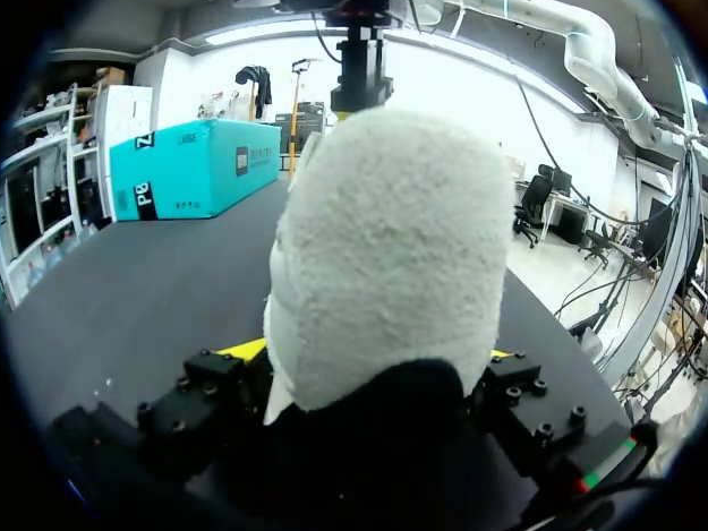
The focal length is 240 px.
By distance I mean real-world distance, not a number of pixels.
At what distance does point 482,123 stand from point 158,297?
3671 mm

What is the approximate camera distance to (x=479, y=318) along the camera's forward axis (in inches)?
2.02

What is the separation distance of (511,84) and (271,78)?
3399 mm

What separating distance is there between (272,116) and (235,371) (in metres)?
3.043

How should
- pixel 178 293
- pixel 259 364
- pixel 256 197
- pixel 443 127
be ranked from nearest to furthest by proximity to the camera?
pixel 443 127 → pixel 259 364 → pixel 178 293 → pixel 256 197

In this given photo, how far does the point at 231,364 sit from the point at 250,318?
0.283 ft

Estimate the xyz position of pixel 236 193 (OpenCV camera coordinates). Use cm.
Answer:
(-22.1, -13.4, 39.2)

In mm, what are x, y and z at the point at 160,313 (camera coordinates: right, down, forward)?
(-150, 38, 136)

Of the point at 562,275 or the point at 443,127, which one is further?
the point at 562,275

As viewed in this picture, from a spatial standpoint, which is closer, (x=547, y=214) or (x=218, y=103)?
(x=218, y=103)

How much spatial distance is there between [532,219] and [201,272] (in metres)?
3.292

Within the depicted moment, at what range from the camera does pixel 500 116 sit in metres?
2.445

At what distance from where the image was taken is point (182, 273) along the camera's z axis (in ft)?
0.612

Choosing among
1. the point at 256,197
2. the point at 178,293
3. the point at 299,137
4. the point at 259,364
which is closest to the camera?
the point at 259,364

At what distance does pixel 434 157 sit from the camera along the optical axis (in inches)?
1.72

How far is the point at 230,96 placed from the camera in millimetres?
2358

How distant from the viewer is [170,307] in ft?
0.475

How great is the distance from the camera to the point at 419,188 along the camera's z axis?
4.5 centimetres

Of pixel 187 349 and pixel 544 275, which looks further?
pixel 544 275

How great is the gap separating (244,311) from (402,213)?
0.146 meters

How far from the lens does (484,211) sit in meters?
0.045

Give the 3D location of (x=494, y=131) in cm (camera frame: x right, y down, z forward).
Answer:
(200.2, -190.5, 258.1)

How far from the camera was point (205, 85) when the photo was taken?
2.216 meters
